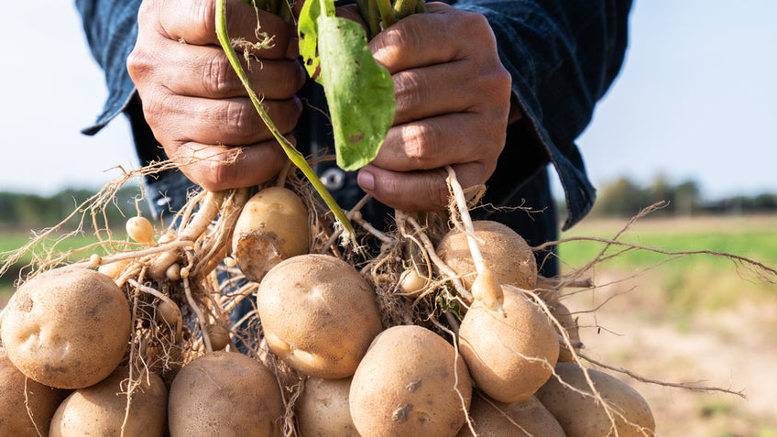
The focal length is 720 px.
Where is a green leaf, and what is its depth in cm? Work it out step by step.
Location: (355, 92)
Edges: (340, 19), (368, 162)
Size in the image = √((368 - 340)² + (162 - 19)²) = 146 px
Physical size ≈ 7.9 cm
Depth = focal length · physical size / size in the image = 720 · 7.9 / 146 = 39.0 cm
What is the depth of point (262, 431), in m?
0.423
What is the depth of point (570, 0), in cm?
60.2
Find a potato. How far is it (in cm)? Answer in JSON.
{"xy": [225, 420], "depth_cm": 41.1}
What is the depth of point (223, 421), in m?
0.410
